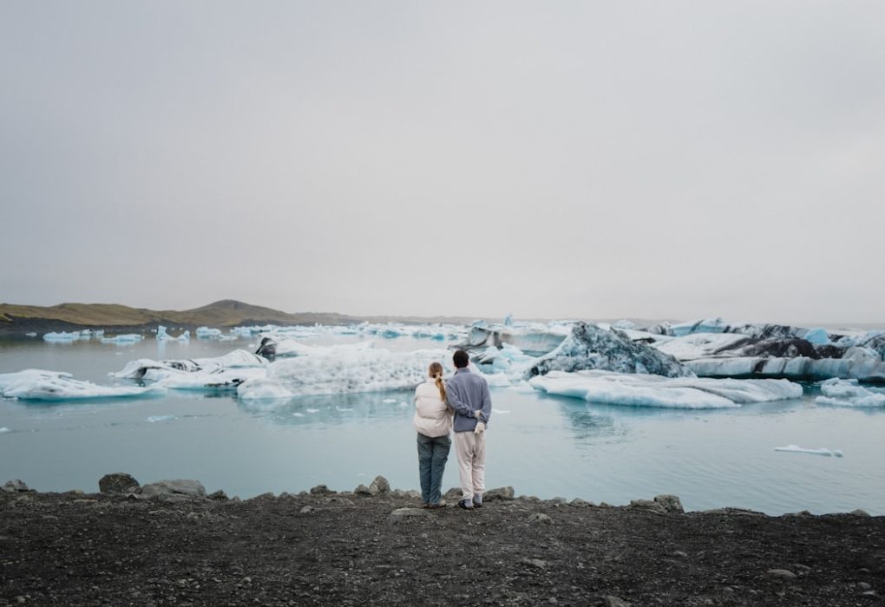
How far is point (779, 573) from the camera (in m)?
3.49
